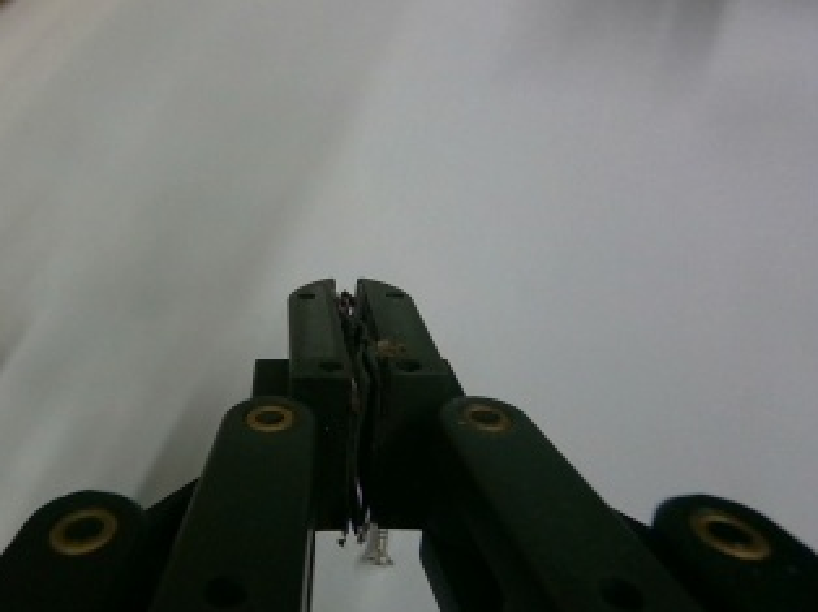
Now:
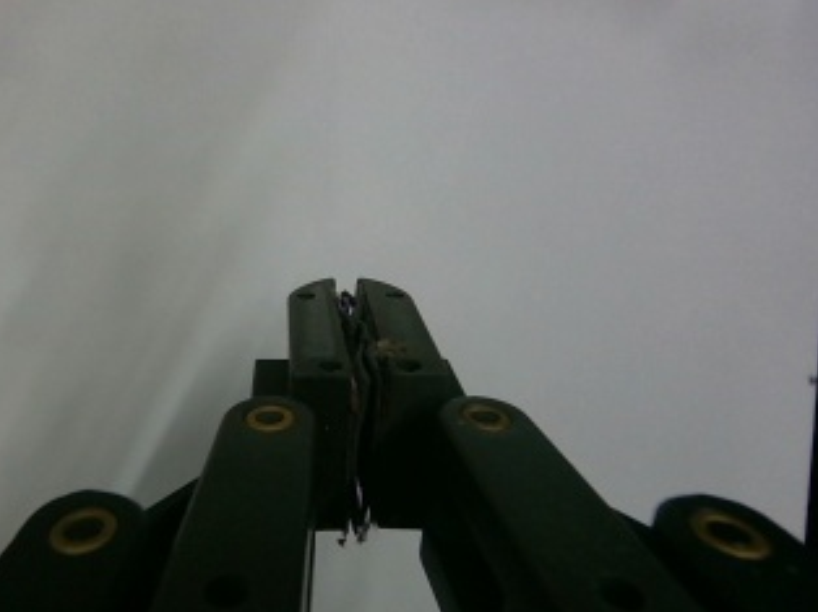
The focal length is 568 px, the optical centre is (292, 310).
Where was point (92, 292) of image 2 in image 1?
[168, 379]
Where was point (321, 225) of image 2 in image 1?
hidden
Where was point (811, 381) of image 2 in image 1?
out of view
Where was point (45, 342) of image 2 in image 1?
[126, 429]
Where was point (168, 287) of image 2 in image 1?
[240, 373]
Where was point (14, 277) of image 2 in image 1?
[94, 365]
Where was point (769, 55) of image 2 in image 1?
[813, 127]
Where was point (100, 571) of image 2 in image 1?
on the gripper
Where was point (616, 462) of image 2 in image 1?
hidden
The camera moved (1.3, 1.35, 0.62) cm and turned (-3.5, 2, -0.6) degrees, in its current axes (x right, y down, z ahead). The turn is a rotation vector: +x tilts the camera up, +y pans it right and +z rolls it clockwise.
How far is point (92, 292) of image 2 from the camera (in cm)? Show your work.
Match in image 1: (168, 379)
Lens distortion: small
Corrected for the turn = (168, 379) rotated by (3.5, -2, 0.6) degrees = (147, 343)
Parallax in x = 147 - 92 = 55 px
Pixels from centre = 147 - 292 = -145 px
Depth = (focal length * move right - pixels from centre * move ahead) / parallax = (568 * 1.3 - (-145) * 0.62) / 55 = (738.4 - (-89.9)) / 55 = 828.3 / 55 = 15.1 cm
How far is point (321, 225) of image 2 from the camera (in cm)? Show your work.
Match in image 1: hidden, so can't triangulate
Estimated depth: about 16.0 cm
